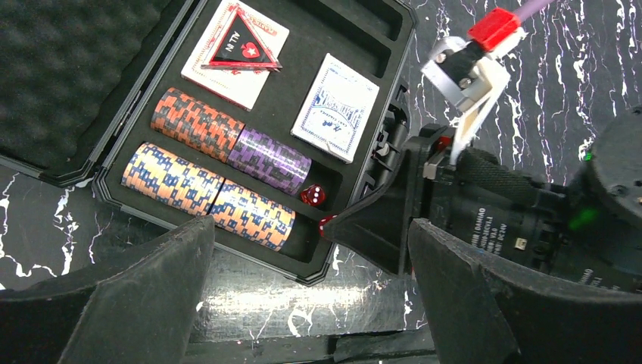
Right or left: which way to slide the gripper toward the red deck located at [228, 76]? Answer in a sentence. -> With the gripper as reference, the red deck located at [228, 76] sits to the left.
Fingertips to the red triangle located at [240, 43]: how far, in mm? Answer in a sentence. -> The red triangle located at [240, 43] sits 208 millimetres from the gripper's fingertips.
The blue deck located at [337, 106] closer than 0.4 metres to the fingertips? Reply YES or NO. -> YES
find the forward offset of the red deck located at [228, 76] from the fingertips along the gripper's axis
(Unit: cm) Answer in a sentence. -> The approach depth from the fingertips to the red deck located at [228, 76] is about 17.5 centimetres.
